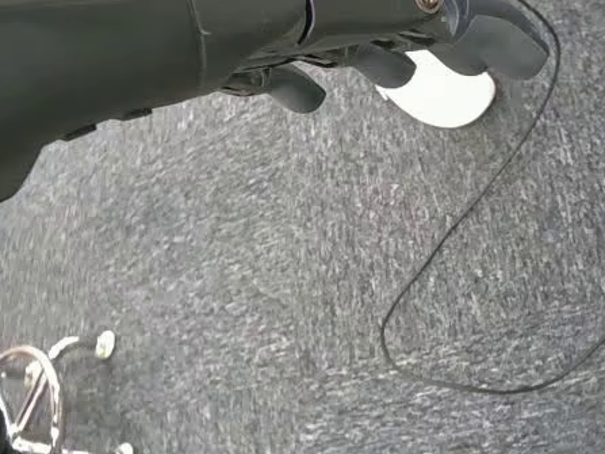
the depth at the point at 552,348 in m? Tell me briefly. Somewhere near 0.608 metres.
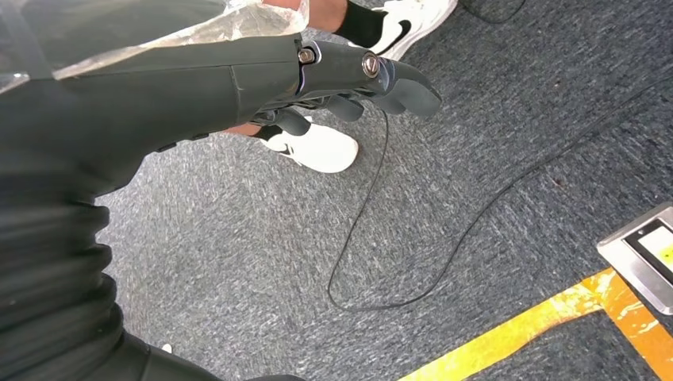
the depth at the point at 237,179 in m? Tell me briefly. Somewhere near 1.068 metres.
